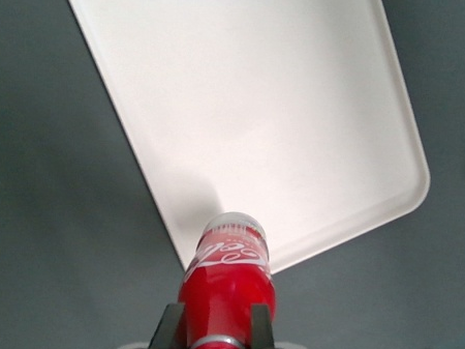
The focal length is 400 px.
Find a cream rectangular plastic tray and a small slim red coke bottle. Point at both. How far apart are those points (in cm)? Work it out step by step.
Cream rectangular plastic tray: at (245, 54), depth ≈ 35.0 cm
Small slim red coke bottle: at (226, 277), depth ≈ 17.0 cm
Gap in the image plane ≈ 15.6 cm
Depth gap = 35.0 - 17.0 = 18.0 cm
Straight-line distance = √(gap in the image plane² + depth gap²) = √(15.6² + 18.0²) = 23.8 cm
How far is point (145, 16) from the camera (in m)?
0.330
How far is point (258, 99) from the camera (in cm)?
35.8
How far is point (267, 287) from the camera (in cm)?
17.6
